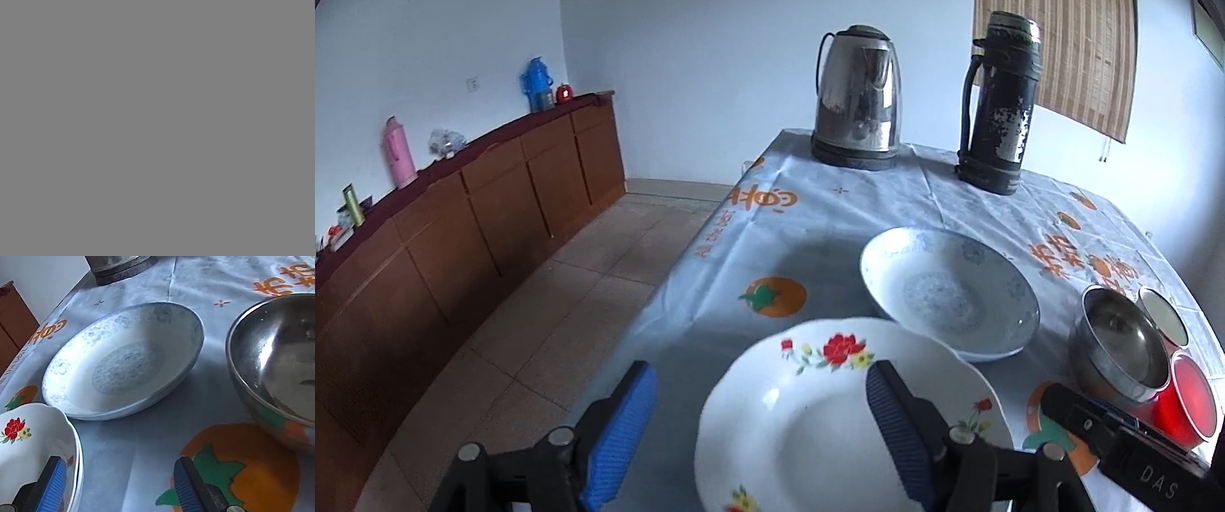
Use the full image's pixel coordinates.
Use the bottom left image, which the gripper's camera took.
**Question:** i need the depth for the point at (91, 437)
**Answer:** Looks like 21.6 cm.

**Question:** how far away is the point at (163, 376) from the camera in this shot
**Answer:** Roughly 24.4 cm.

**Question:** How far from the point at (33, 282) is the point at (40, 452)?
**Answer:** Somewhere around 228.6 cm.

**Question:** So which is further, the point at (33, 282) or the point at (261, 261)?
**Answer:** My answer is the point at (33, 282).

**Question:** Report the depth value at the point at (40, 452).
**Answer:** I'd estimate 20.9 cm.

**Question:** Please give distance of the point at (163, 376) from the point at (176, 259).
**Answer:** roughly 37.8 cm

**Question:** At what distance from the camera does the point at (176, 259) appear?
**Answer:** Around 51.0 cm.

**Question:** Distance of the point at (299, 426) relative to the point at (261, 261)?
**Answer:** The distance is about 37.9 cm.

